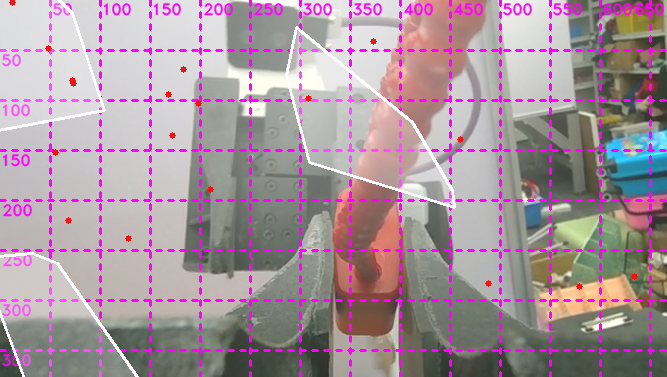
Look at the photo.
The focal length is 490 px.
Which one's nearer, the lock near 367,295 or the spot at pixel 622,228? lock near 367,295
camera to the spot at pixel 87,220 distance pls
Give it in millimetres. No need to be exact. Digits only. 829
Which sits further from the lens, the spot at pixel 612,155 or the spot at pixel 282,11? spot at pixel 612,155
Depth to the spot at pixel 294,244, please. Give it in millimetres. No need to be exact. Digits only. 256
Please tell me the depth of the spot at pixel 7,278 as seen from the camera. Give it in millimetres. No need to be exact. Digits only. 852
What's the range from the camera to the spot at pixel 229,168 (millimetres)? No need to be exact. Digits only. 233
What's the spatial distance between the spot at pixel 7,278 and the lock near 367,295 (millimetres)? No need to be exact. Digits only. 928
